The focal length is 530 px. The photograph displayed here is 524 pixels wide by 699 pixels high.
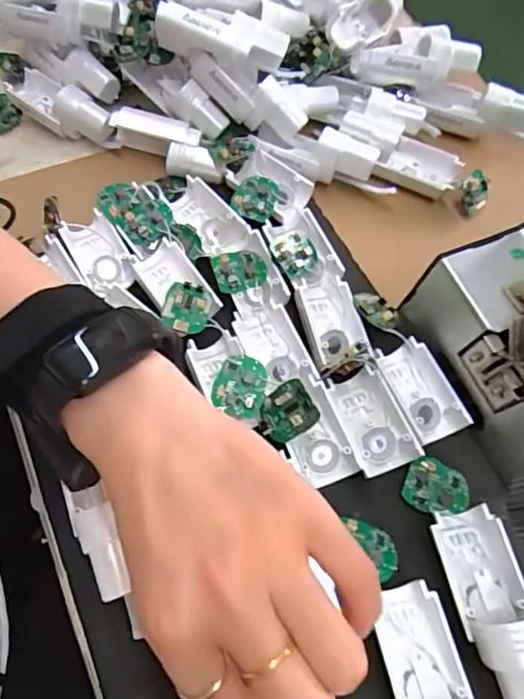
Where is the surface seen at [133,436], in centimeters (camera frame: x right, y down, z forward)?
(-4.9, 3.2, 19.8)

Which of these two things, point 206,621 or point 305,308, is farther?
point 305,308

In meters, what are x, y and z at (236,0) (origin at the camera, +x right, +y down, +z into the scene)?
(-0.019, -0.257, 0.373)

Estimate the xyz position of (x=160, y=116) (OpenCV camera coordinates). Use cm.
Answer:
(-7.6, -17.4, 37.7)

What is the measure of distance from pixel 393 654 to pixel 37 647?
298mm

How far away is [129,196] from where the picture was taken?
35.5 cm

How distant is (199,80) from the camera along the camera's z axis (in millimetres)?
370

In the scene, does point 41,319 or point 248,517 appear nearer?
point 248,517

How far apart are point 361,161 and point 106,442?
0.936ft

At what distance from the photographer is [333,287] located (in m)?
0.359

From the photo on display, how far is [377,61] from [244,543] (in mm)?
370

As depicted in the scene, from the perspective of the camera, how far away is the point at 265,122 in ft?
1.260

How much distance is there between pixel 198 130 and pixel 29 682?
443 mm

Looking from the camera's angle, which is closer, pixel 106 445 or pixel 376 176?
pixel 106 445

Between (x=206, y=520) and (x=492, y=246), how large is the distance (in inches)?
8.95

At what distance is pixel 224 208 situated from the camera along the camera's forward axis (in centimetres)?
35.6

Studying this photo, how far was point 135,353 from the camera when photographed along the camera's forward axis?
20.8 centimetres

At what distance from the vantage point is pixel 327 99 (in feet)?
1.337

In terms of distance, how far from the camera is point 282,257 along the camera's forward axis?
1.125ft

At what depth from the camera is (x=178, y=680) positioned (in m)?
0.171

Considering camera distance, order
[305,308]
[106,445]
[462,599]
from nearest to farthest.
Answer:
[106,445]
[462,599]
[305,308]

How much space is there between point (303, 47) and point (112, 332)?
1.017 ft

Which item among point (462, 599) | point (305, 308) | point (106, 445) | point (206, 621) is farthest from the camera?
point (305, 308)
